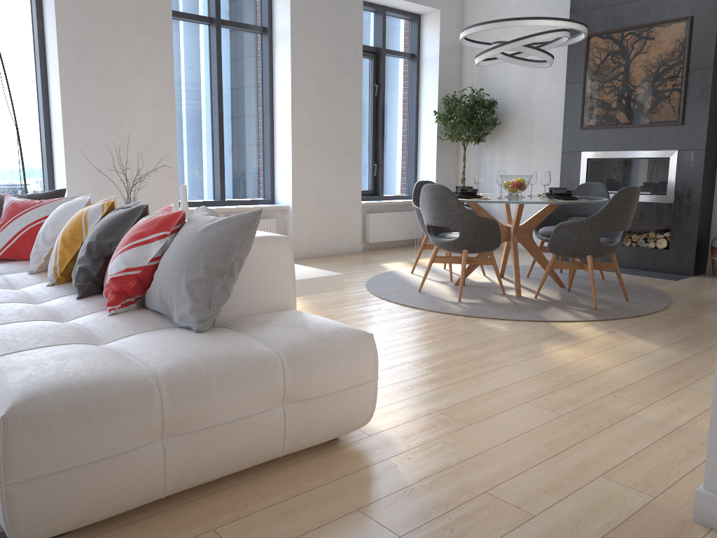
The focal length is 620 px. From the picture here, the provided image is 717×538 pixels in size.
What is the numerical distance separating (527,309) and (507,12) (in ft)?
15.6

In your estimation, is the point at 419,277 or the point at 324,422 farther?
the point at 419,277

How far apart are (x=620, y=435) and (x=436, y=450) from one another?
733mm

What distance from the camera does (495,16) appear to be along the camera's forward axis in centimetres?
779

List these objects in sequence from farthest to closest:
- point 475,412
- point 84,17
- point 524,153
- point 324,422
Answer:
point 524,153, point 84,17, point 475,412, point 324,422

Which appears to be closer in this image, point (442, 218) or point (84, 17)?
point (442, 218)

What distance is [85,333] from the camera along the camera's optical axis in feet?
7.19

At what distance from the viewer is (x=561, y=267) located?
188 inches

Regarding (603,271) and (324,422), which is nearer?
(324,422)

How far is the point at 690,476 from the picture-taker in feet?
6.74

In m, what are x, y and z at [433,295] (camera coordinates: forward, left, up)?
(4.93, -0.59, -0.21)

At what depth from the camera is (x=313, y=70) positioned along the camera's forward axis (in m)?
6.72

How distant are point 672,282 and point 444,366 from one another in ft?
11.4

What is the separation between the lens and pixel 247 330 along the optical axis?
222 cm

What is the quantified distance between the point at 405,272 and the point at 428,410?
11.5 feet

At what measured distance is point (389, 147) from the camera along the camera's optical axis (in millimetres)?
8225

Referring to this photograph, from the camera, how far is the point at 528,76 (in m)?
7.52

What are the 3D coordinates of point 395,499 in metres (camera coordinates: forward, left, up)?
(1.90, -0.11, -0.70)

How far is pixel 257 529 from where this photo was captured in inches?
68.3

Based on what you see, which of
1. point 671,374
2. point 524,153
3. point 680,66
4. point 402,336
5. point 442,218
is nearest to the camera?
point 671,374

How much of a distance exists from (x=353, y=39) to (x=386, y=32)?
1093 millimetres

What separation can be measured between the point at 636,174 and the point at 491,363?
4.03 meters

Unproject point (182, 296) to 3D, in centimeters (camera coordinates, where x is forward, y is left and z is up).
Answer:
(219, 62, -10)
